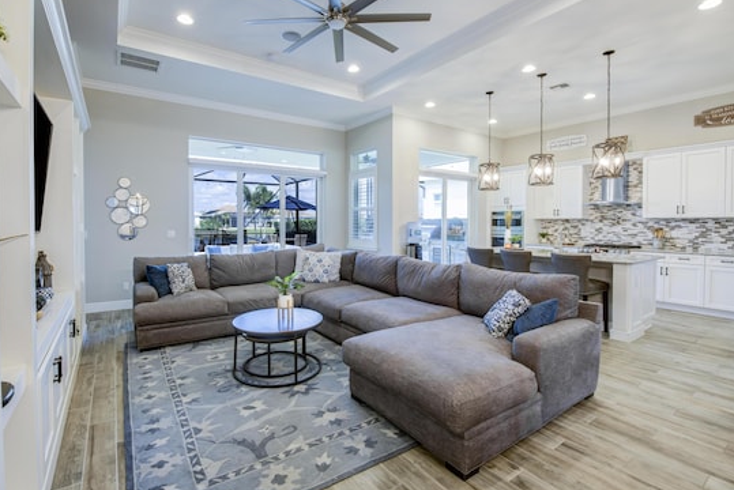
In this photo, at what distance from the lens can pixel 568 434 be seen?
247 cm

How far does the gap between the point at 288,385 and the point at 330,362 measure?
23.6 inches

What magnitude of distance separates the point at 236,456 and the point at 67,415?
4.40 feet

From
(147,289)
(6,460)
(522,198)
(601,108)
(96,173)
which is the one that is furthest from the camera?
(522,198)

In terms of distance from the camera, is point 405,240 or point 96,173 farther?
point 405,240

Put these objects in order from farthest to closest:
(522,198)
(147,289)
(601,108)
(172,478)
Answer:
(522,198), (601,108), (147,289), (172,478)

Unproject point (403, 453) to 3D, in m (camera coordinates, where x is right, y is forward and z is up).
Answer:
(0.21, 2.21, -1.23)

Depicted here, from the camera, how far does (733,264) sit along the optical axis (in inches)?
208

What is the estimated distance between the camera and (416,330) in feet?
9.34

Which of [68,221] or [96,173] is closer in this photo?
[68,221]

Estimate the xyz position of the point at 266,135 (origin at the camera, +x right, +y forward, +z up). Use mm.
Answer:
(-1841, 6373, 1995)

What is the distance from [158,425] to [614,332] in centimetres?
471

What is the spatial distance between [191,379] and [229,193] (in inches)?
150

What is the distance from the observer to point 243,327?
3027 mm

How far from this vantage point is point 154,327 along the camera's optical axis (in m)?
3.63

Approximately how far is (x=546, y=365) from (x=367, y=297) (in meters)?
2.18

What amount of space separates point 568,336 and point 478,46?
3.27 meters

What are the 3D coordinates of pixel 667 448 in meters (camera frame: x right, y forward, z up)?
(1.81, 2.37, -1.23)

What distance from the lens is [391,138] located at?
632cm

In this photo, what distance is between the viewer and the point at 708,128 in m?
5.70

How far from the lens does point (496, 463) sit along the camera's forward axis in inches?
84.9

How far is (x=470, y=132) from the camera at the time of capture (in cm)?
765

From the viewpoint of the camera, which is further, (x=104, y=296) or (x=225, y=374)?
(x=104, y=296)
